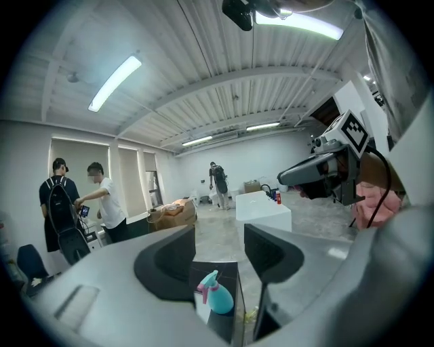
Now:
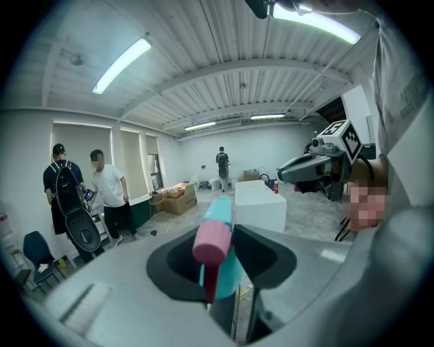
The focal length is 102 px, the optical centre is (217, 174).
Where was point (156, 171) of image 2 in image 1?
[155, 187]
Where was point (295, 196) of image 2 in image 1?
[299, 204]
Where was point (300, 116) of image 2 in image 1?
[295, 122]
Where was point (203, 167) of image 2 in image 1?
[202, 181]
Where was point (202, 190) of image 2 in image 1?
[202, 205]
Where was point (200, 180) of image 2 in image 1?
[200, 195]
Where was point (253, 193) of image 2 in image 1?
[255, 205]
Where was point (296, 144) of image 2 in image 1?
[293, 151]
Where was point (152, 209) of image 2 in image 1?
[151, 227]
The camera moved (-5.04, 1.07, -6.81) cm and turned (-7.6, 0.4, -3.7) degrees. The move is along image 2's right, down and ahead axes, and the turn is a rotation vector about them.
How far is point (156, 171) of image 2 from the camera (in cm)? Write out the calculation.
In image 1: (155, 187)
Lens distortion: too large to triangulate
Estimated depth ≈ 371.7 cm
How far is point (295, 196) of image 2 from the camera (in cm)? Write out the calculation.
In image 1: (299, 204)
Lens distortion: too large to triangulate
Estimated depth ≈ 242.6 cm
